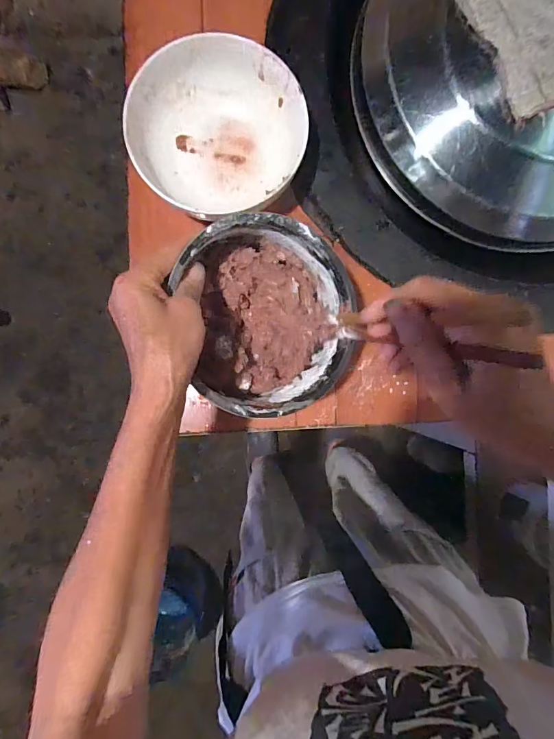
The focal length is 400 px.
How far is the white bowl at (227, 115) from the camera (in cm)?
44.9
